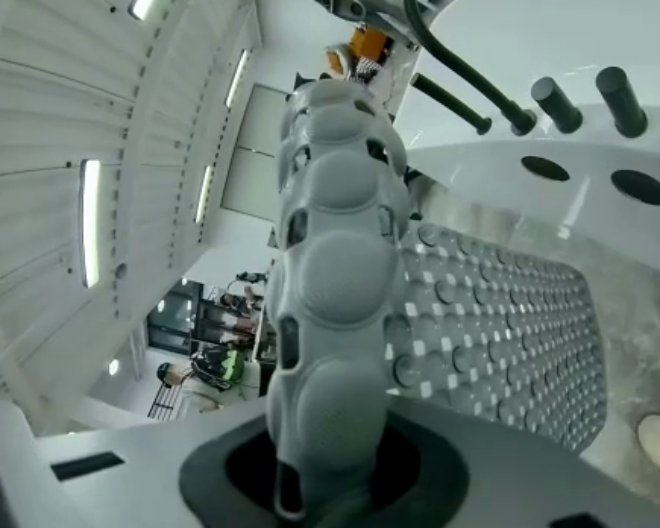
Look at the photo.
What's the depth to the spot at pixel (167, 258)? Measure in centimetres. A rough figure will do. 390 cm, roughly.
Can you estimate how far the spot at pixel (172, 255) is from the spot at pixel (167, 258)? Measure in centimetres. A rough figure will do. Roughly 16 cm in a straight line.
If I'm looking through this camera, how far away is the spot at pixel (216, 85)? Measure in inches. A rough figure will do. Close to 130 in.
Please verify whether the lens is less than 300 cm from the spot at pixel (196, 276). No
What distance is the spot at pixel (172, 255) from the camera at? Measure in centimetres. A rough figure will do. That's 406 cm.
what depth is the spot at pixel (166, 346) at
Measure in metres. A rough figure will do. Estimated at 7.10 m.
